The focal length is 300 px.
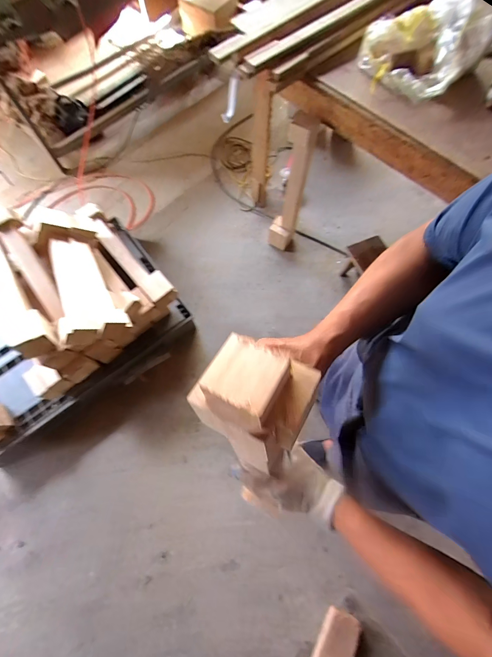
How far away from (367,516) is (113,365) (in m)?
1.234

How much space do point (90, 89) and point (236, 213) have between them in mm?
1019

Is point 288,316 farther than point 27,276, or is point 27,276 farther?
point 288,316

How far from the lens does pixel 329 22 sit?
3.412 feet

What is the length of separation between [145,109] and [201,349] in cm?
154.7

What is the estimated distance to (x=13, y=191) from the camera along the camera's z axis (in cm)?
173.3

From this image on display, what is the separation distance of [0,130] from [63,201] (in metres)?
0.786

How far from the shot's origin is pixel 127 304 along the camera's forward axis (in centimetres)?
112.3

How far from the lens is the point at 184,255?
1.615 m

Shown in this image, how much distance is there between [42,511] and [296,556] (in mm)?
1107

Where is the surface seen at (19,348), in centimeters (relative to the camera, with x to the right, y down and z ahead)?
(-75.8, 6.7, 95.1)

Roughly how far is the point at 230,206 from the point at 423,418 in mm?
1579

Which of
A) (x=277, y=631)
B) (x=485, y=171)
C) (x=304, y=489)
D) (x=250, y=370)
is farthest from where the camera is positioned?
(x=277, y=631)

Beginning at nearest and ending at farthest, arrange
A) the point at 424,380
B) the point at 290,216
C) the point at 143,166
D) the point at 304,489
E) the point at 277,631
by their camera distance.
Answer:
the point at 424,380
the point at 304,489
the point at 277,631
the point at 290,216
the point at 143,166

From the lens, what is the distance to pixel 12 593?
1.135 metres

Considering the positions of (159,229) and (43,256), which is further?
(159,229)

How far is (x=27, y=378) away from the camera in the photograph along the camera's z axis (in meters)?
1.099

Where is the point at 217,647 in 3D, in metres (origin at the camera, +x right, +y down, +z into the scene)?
(-0.110, 1.216, 1.083)

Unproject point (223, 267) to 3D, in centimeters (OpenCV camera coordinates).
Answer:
(-12.9, -32.5, 160.3)

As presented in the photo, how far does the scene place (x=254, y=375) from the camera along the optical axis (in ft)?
0.842

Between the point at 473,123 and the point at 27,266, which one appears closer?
the point at 473,123

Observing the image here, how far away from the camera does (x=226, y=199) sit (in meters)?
1.664

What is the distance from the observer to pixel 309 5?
1.056 metres
